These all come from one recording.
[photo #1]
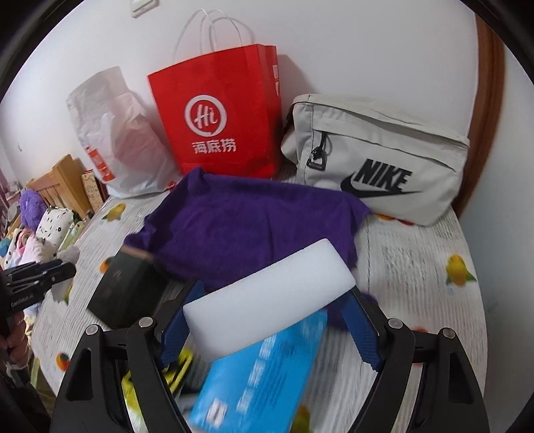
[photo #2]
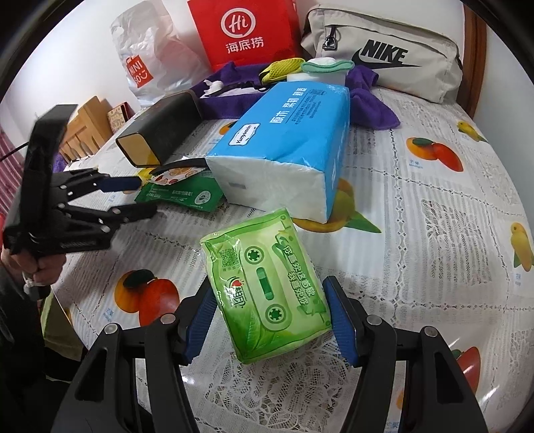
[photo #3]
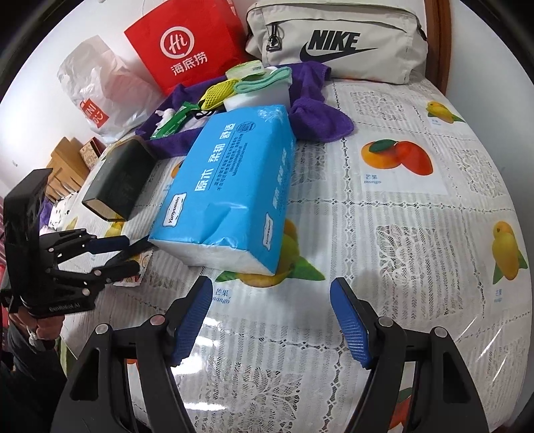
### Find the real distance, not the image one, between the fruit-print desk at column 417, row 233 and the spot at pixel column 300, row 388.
approximately 151 millimetres

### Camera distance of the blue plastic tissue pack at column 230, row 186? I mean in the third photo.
approximately 132 millimetres

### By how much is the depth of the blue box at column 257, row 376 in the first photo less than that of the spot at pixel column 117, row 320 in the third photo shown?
28 millimetres

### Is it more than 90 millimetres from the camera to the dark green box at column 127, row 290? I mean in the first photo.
yes

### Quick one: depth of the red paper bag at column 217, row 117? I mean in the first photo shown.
approximately 319 millimetres

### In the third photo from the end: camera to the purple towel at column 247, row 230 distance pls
approximately 329 millimetres

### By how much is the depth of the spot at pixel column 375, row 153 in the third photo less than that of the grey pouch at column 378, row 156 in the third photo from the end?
83 millimetres

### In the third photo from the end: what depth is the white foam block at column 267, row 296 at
approximately 90 millimetres

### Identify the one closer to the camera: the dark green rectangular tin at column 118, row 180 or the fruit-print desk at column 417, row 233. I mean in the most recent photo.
the fruit-print desk

